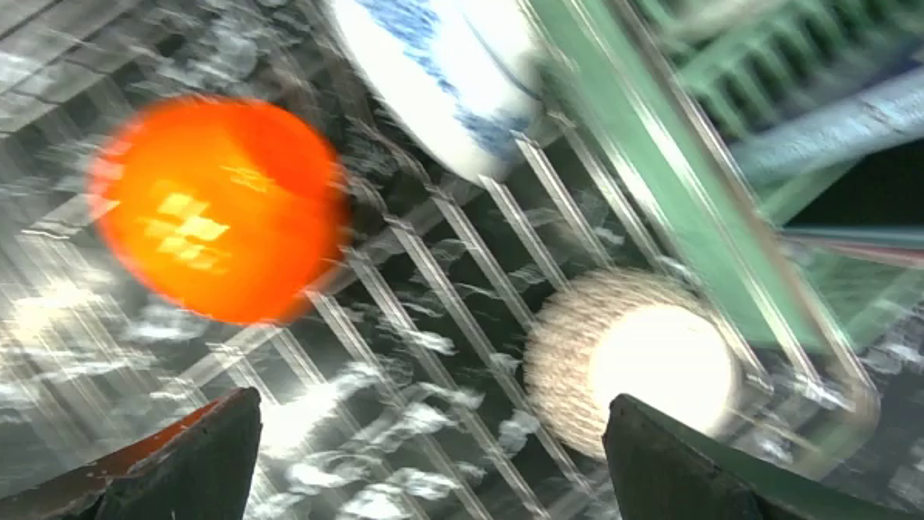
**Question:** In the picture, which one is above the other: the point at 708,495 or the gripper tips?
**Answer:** the gripper tips

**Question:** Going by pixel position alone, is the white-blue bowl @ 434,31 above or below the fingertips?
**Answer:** above

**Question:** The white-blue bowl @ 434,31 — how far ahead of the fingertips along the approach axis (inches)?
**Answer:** ~6.8 inches

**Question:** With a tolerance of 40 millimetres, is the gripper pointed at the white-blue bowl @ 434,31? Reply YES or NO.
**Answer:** YES

